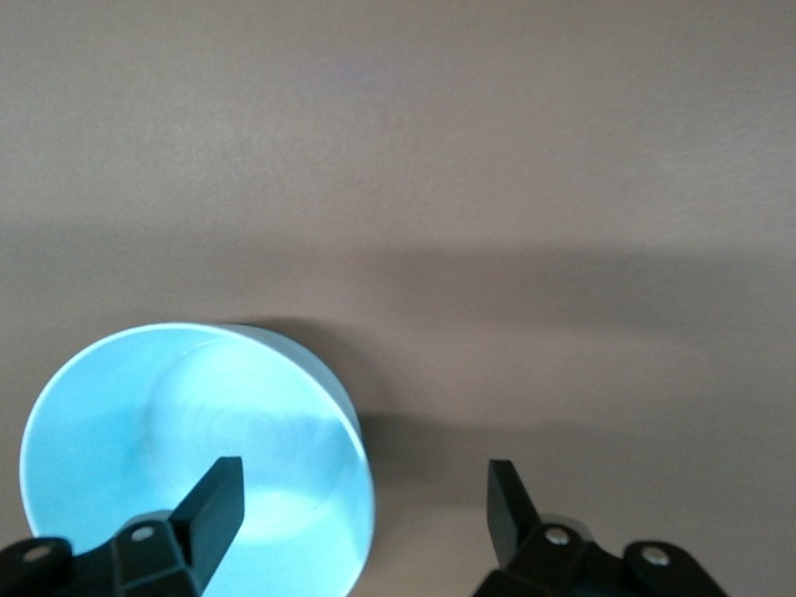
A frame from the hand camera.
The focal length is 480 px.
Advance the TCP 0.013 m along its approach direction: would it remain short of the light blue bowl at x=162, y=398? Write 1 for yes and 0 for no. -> 1
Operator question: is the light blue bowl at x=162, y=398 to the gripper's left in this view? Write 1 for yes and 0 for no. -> 1
